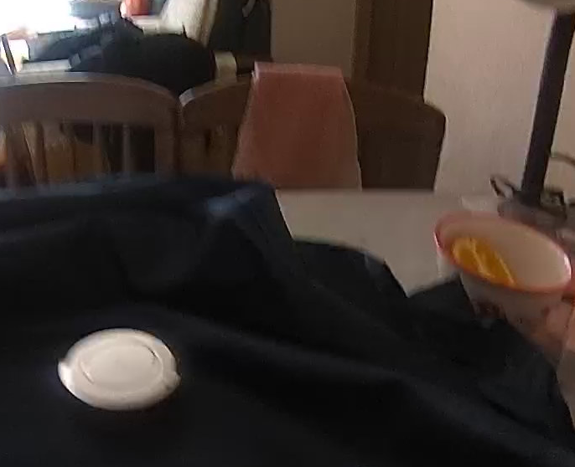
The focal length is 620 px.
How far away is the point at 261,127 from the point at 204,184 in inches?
21.68

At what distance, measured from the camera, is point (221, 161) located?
41.21 inches

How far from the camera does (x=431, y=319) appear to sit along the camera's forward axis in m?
0.407

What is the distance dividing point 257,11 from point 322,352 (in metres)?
1.851

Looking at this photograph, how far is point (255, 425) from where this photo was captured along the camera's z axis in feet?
1.169

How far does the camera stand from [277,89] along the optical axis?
0.999 m

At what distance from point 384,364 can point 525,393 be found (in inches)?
3.79

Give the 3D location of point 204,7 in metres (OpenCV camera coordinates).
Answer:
(-0.244, -0.760, 1.983)

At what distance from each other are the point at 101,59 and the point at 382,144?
3.439 feet

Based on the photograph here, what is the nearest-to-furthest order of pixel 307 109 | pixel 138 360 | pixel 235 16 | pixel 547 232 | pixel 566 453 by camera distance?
pixel 566 453, pixel 138 360, pixel 547 232, pixel 307 109, pixel 235 16

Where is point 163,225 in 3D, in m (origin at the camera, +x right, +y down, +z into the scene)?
(-0.092, -0.006, 0.457)

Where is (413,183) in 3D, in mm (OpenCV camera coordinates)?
(224, -91, 1090)

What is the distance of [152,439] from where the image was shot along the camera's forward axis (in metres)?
0.345

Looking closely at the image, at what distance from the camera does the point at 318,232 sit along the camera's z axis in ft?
1.980

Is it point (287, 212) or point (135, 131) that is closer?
point (287, 212)

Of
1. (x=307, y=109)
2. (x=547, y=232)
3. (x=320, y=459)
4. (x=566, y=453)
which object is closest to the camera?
(x=566, y=453)

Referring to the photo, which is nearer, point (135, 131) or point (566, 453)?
point (566, 453)

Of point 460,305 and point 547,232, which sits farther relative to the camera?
point 547,232

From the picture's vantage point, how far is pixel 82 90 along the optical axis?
989mm

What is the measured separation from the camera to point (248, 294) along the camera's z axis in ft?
1.360

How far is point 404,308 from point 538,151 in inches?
12.12

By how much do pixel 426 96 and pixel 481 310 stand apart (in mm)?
843

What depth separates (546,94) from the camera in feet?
1.933
